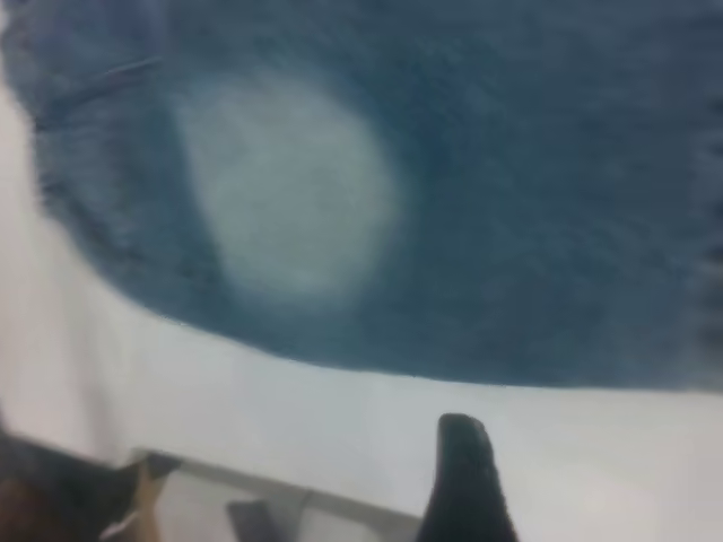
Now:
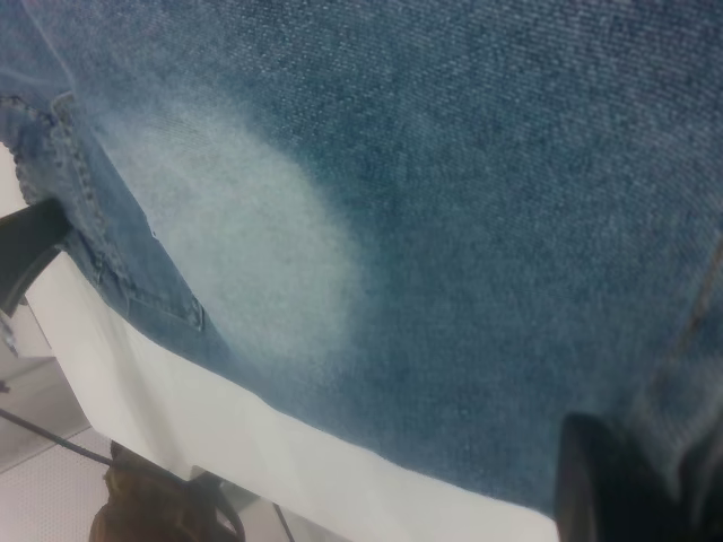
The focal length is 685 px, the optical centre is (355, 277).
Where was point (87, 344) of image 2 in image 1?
[41, 327]
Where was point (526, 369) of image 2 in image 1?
[524, 288]
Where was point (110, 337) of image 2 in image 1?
[76, 314]
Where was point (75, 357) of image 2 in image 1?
[17, 344]
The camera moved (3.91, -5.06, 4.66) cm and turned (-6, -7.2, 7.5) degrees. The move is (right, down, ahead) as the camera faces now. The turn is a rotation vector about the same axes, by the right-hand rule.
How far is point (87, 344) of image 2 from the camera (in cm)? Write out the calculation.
In image 1: (41, 327)
Lens distortion: small
Without the rotation = (41, 327) rotated by (6, 7.2, -7.5) degrees = (145, 288)
Disparity in x = 145 - 87 = 58 px
Pixels from centre = 145 - 355 = -210 px
Depth = (focal length · move right - pixels from centre · move ahead) / disparity = (685 · 3.91 - (-210) · 4.66) / 58 = (2678.35 - (-978.6)) / 58 = 3656.95 / 58 = 63.1 cm
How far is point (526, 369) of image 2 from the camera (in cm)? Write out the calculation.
In image 1: (524, 288)
Lens distortion: small
Without the rotation = (524, 288) rotated by (6, 7.2, -7.5) degrees = (615, 186)
Disparity in y = 186 - 369 = -183 px
Pixels from centre = 186 - 277 = -91 px
Depth = (focal length · move down - pixels from centre · move ahead) / disparity = (685 · (-5.06) - (-91) · 4.66) / (-183) = (-3466.1 - (-424.06)) / (-183) = -3042.04 / (-183) = 16.6 cm
